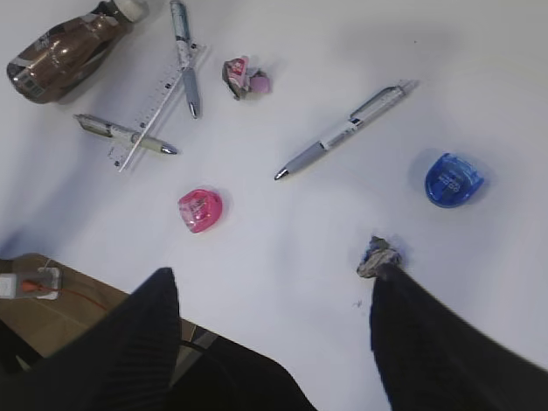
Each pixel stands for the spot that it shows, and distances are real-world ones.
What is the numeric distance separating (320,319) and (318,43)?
0.256 meters

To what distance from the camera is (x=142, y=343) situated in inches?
3.62

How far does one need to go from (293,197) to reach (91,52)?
0.924 feet

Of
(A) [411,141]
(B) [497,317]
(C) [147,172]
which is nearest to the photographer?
(B) [497,317]

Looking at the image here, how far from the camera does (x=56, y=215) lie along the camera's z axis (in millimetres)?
500

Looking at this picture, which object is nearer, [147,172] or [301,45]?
[301,45]

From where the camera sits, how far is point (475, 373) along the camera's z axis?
0.231 ft

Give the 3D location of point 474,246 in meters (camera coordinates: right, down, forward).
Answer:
(0.156, 0.032, 0.339)

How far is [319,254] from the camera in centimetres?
38.2

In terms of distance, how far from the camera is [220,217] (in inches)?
16.62

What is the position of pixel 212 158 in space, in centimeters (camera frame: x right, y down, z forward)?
(-6.2, -4.7, 43.3)

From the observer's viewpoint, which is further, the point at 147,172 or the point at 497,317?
the point at 147,172

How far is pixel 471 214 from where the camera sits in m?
0.342

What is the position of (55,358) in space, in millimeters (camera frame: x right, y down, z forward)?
(-38, 27, 77)

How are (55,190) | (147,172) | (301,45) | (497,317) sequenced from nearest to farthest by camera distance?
(497,317), (301,45), (147,172), (55,190)

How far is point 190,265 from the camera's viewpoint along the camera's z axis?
0.427 metres

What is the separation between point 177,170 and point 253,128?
0.092 meters

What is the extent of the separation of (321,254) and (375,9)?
0.231 m

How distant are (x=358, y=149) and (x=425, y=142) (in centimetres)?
5.6

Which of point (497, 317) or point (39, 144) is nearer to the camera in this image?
point (497, 317)

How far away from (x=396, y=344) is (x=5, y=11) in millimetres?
681

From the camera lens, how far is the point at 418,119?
0.365m

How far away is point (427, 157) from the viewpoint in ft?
1.178
